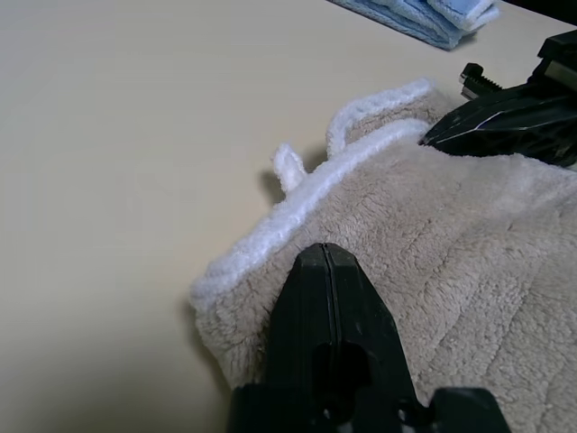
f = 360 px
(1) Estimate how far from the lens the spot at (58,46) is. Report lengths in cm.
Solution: The camera is 22.9 centimeters from the spot at (58,46).
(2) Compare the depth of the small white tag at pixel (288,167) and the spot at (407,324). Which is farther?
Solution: The small white tag at pixel (288,167), I'd say.
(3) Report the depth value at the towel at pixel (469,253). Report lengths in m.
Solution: 0.158 meters, roughly.
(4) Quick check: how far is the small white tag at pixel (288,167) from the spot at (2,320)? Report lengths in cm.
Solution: roughly 12.6 centimeters
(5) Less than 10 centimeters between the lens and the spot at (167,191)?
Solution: no
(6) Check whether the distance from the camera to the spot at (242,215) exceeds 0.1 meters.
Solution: yes
